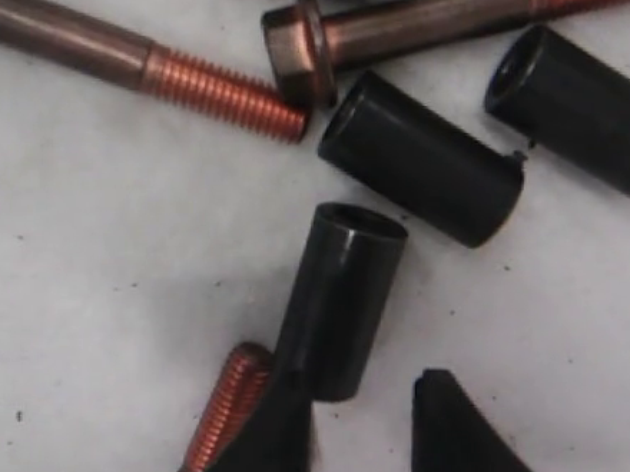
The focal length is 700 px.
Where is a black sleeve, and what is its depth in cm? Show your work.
Location: (341, 301)
Endpoints: (292, 288), (379, 316)
Size in pixels = sqrt((379 - 292)^2 + (316 - 288)^2) = 91 px
Actual size: about 1.6 cm
Depth = focal length * actual size / size in pixels = 700 * 1.6 / 91 = 12.3 cm
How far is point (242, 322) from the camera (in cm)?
14.2
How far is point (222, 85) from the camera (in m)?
0.122
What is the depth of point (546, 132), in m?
0.123
